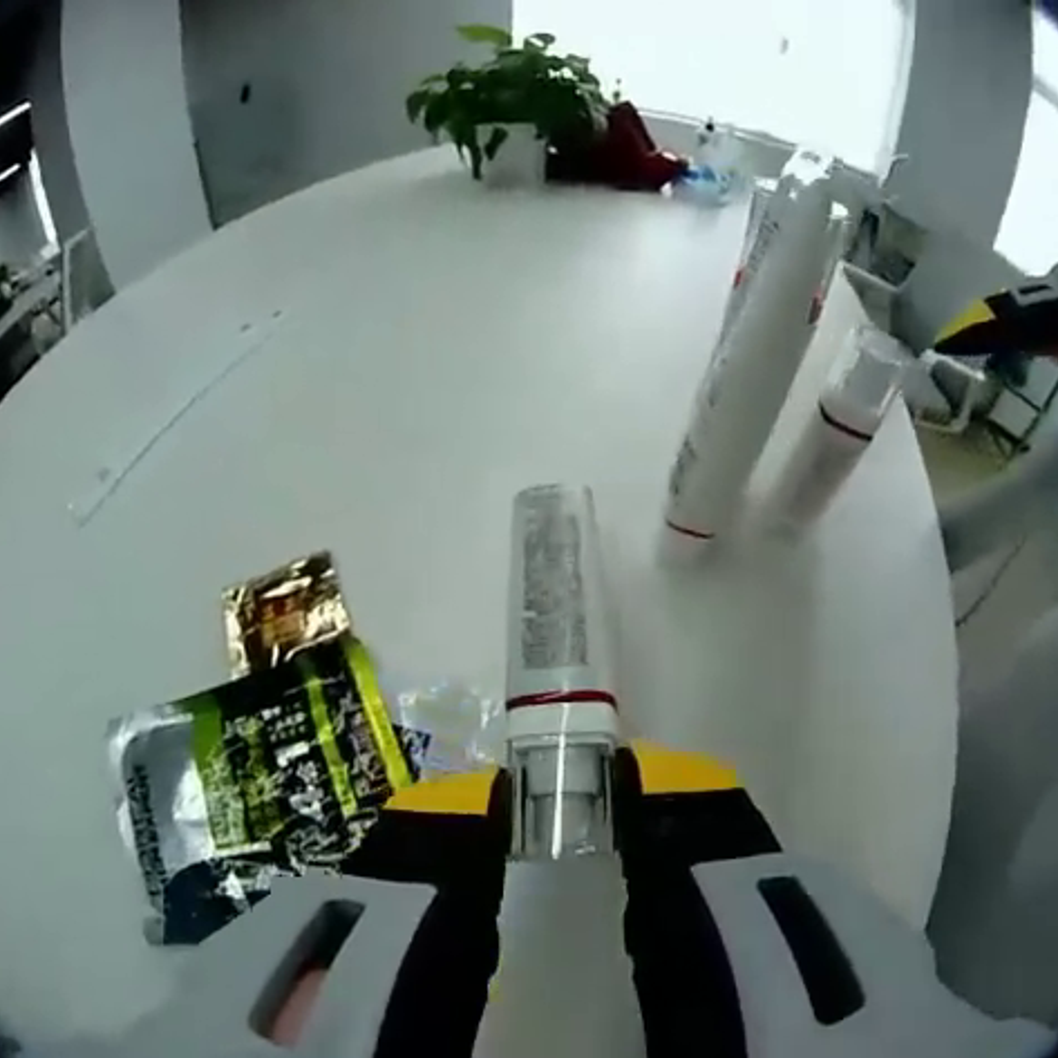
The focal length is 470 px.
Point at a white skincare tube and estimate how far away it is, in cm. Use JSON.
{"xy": [562, 728], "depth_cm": 10.6}
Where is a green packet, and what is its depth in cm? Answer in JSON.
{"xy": [260, 777], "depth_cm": 15.6}
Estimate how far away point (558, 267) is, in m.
0.43
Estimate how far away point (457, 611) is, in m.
0.21
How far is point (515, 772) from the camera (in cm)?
10.4
